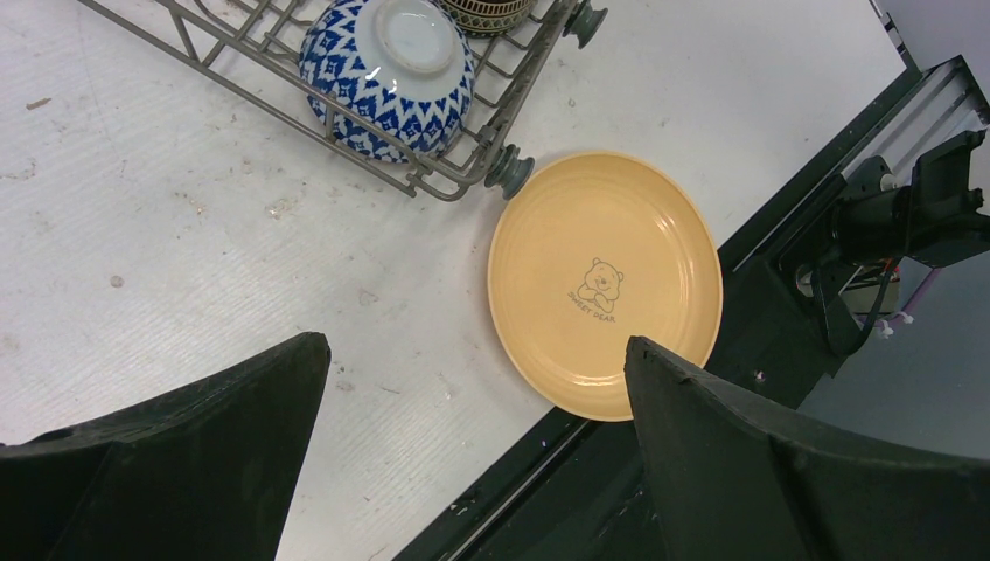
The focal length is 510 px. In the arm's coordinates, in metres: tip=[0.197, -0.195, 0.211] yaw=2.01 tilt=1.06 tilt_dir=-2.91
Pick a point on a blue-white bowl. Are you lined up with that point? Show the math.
Blue-white bowl: pixel (383, 53)
Spot straight below the gripper: (378, 350)
Offset right in the image ~ -0.015 m
Offset up in the image ~ 0.167 m
Image right, in the arm's axes = (cos(yaw), sin(yaw)) = (cos(2.01), sin(2.01)) = (-0.425, 0.905)
Image up, in the arm's axes = (-sin(yaw), cos(yaw)) = (-0.905, -0.425)
Move = offset right * image right + offset up * image up = -0.015 * (-0.425, 0.905) + 0.167 * (-0.905, -0.425) = (-0.145, -0.085) m
Goal = tip + move = (0.197, -0.195) + (-0.145, -0.085) = (0.052, -0.280) m
Distance to move = sqrt((-0.145)**2 + (-0.085)**2) = 0.168 m
Lined up (within 0.02 m)? 0.168 >= 0.02, so no
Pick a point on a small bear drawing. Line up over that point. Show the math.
Small bear drawing: pixel (599, 289)
Spot straight below the gripper: (378, 350)
Offset right in the image ~ 0.167 m
Offset up in the image ~ 0.049 m
Image right, in the arm's axes = (cos(yaw), sin(yaw)) = (cos(2.01), sin(2.01)) = (-0.425, 0.905)
Image up, in the arm's axes = (-sin(yaw), cos(yaw)) = (-0.905, -0.425)
Move = offset right * image right + offset up * image up = 0.167 * (-0.425, 0.905) + 0.049 * (-0.905, -0.425) = (-0.115, 0.130) m
Goal = tip + move = (0.197, -0.195) + (-0.115, 0.130) = (0.082, -0.065) m
Distance to move = sqrt((-0.115)**2 + 0.130**2) = 0.174 m
Lined up to begin with (within 0.02 m)? 0.174 >= 0.02, so no
